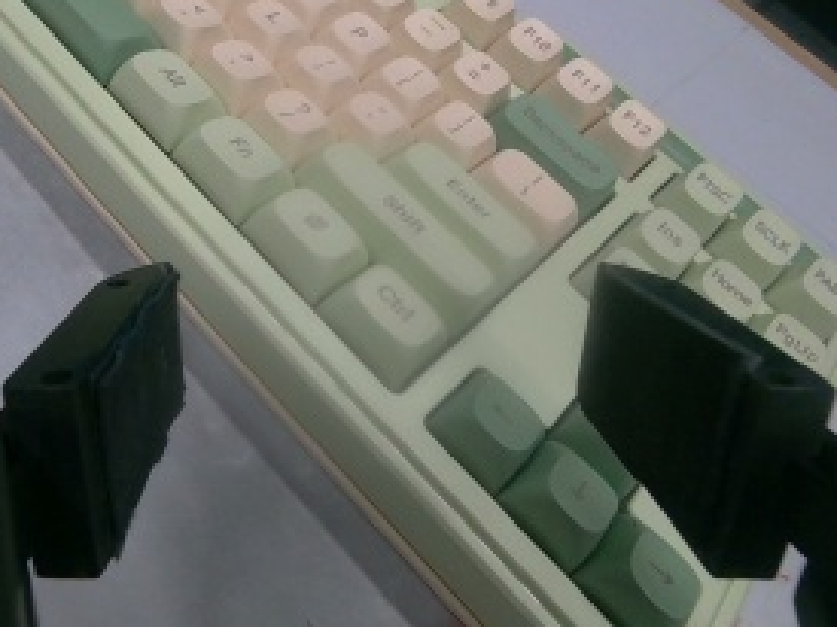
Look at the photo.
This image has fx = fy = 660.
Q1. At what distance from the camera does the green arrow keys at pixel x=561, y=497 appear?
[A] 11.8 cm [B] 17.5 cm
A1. A

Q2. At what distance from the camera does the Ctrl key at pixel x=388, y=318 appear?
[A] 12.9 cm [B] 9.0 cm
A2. A

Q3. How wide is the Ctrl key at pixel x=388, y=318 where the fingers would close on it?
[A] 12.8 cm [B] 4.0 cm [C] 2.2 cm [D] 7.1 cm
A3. C

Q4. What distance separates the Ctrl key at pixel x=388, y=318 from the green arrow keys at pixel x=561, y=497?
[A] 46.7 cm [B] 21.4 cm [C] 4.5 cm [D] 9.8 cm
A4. C

